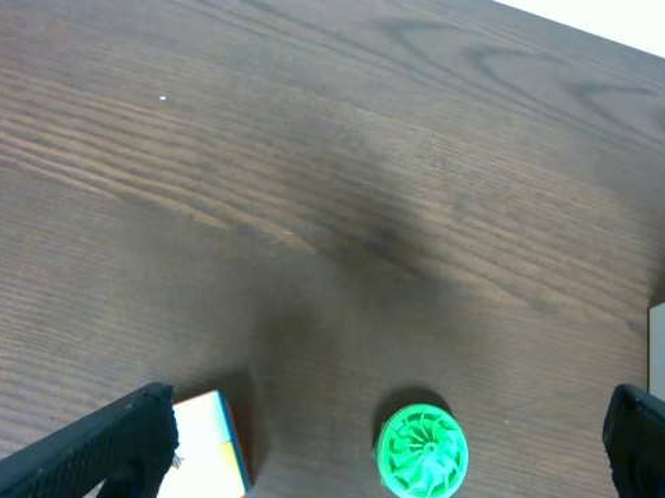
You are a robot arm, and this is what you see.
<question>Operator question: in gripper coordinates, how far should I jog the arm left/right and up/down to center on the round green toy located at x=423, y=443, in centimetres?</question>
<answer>Right 2.2 cm, then down 13.6 cm</answer>
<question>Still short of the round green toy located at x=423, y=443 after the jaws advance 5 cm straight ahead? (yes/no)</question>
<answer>Yes</answer>
